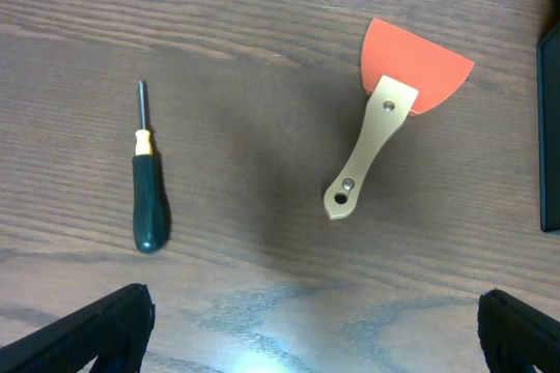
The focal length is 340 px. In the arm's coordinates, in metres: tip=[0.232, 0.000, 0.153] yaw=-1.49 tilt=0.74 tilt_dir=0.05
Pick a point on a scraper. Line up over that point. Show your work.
Scraper: at (415, 73)
Going straight down, the gripper lands at: (309, 292)
Gap right in the picture ≈ 0.089 m
Gap up in the picture ≈ 0.182 m
Picture right, in the arm's axes = (cos(yaw), sin(yaw)) = (cos(-1.49), sin(-1.49)) = (0.081, -0.997)
Picture up, in the arm's axes = (-sin(yaw), cos(yaw)) = (0.997, 0.081)
Move = gap right × picture right + gap up × picture up = 0.089 × (0.081, -0.997) + 0.182 × (0.997, 0.081) = (0.189, -0.074) m
New position = tip + move = (0.232, 0.000) + (0.189, -0.074) = (0.421, -0.074) m
Distance to move = √(0.189² + (-0.074)²) = 0.203 m
Lined up before moving (within 0.02 m)? 0.203 ≥ 0.02, so no
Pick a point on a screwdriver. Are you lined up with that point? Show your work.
Screwdriver: at (150, 218)
Going straight down, the gripper lands at: (309, 292)
Gap right in the picture ≈ -0.119 m
Gap up in the picture ≈ 0.052 m
Picture right, in the arm's axes = (cos(yaw), sin(yaw)) = (cos(-1.49), sin(-1.49)) = (0.081, -0.997)
Picture up, in the arm's axes = (-sin(yaw), cos(yaw)) = (0.997, 0.081)
Move = gap right × picture right + gap up × picture up = -0.119 × (0.081, -0.997) + 0.052 × (0.997, 0.081) = (0.042, 0.123) m
New position = tip + move = (0.232, 0.000) + (0.042, 0.123) = (0.274, 0.123) m
Distance to move = √(0.042² + 0.123²) = 0.130 m
Lined up (within 0.02 m)? 0.130 ≥ 0.02, so no
